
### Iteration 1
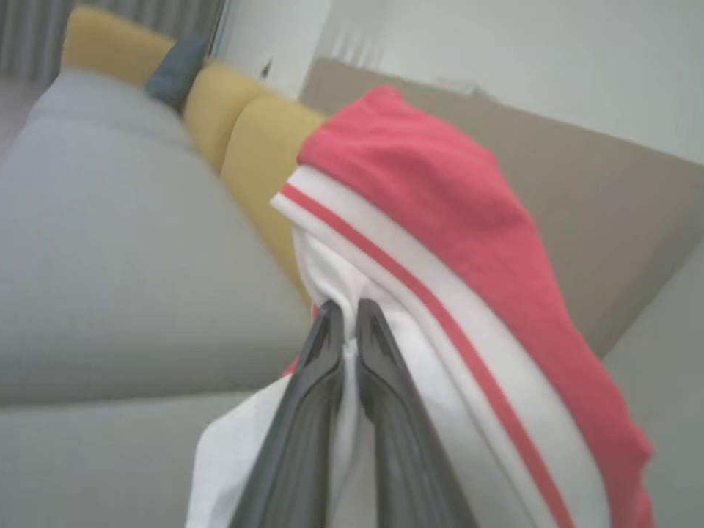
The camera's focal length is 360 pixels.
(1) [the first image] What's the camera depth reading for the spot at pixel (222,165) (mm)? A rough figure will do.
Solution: about 1465 mm

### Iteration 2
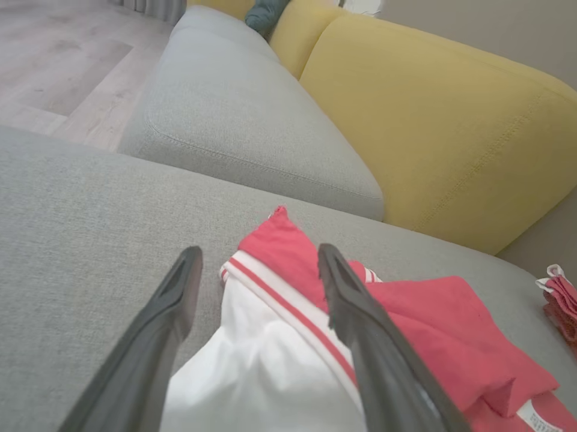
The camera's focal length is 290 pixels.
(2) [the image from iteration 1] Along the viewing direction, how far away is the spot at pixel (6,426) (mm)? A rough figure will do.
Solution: about 281 mm
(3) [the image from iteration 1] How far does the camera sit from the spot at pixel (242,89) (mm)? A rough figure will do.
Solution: about 1501 mm

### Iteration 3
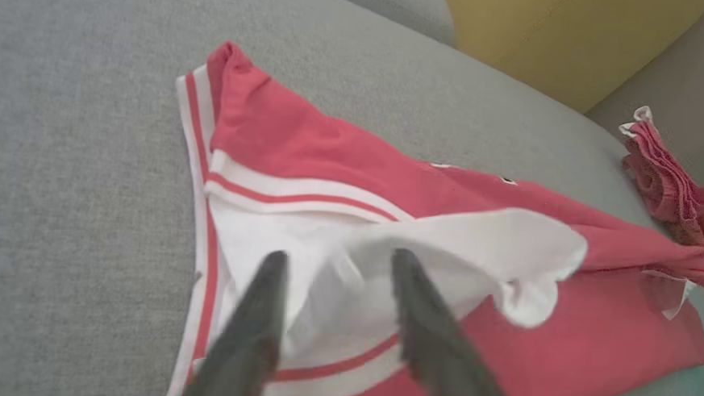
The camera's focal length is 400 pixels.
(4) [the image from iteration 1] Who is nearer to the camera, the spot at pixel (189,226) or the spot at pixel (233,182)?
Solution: the spot at pixel (189,226)
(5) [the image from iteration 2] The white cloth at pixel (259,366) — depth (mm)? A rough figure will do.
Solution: about 135 mm
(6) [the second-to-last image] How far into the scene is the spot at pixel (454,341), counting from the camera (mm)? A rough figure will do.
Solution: about 203 mm
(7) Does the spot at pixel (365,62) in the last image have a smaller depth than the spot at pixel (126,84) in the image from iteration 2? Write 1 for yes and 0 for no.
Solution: 1
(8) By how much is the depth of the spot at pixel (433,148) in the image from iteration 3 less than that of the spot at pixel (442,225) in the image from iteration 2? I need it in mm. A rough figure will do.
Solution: 397 mm
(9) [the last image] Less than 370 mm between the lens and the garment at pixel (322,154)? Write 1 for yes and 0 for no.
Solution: 1
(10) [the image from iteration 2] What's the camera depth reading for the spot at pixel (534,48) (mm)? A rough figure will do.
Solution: about 846 mm
